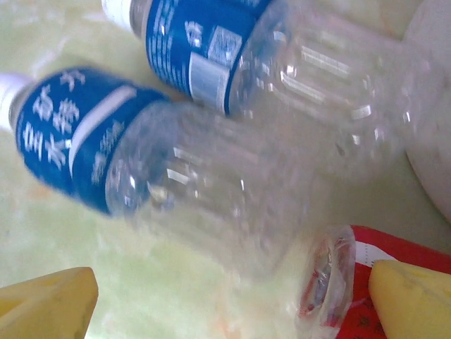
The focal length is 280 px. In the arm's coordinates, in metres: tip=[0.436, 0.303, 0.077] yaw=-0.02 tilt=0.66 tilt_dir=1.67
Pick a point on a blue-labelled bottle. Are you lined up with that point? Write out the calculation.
Blue-labelled bottle: pixel (194, 176)
Going straight down, the gripper lands at: (243, 259)
Gap right in the image ≈ -0.013 m
Gap up in the image ≈ 0.036 m
Image right, in the arm's axes = (cos(yaw), sin(yaw)) = (cos(-0.02), sin(-0.02)) = (1.000, -0.020)
Image up, in the arm's axes = (-sin(yaw), cos(yaw)) = (0.020, 1.000)
Move = gap right × image right + gap up × image up = -0.013 × (1.000, -0.020) + 0.036 × (0.020, 1.000) = (-0.012, 0.036) m
Goal = tip + move = (0.436, 0.303) + (-0.012, 0.036) = (0.424, 0.339) m
Length of the move = √((-0.012)² + 0.036²) = 0.038 m
Lined up (within 0.02 m)? 0.038 ≥ 0.02, so no
